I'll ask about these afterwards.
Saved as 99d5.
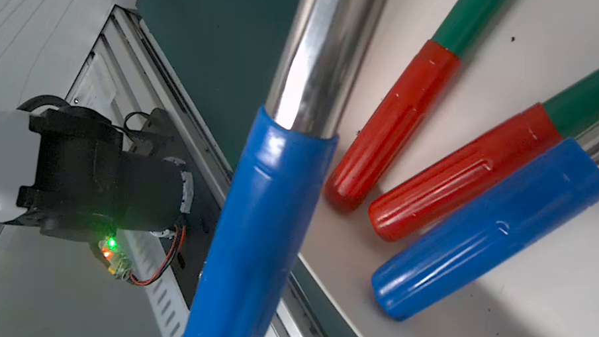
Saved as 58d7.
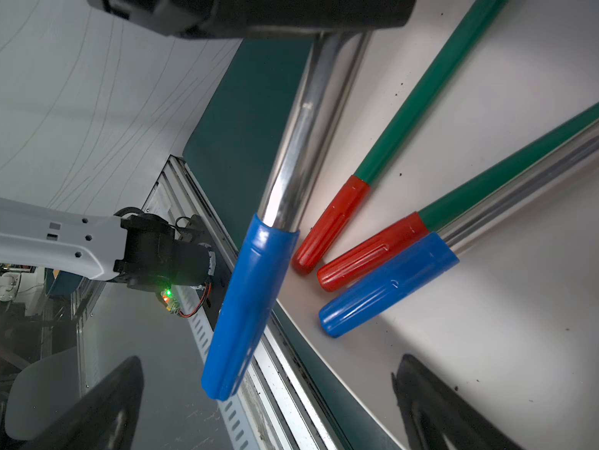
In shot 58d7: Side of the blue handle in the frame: right.
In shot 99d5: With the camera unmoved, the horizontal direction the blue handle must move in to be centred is left.
